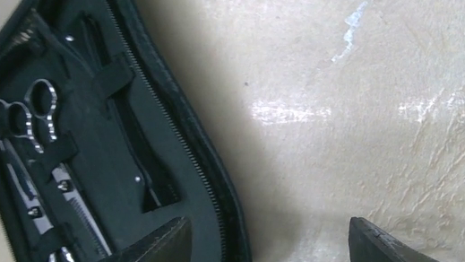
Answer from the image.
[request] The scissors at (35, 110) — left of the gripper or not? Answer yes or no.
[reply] yes
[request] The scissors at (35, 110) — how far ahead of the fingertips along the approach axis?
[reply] 0.123m
